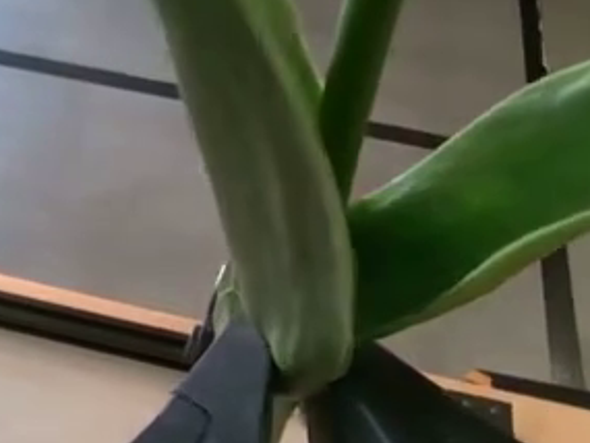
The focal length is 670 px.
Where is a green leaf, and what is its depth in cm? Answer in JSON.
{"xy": [247, 71], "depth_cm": 7.9}
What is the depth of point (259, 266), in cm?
8.8
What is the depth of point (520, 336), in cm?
155.5
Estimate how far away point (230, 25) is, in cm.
7.7
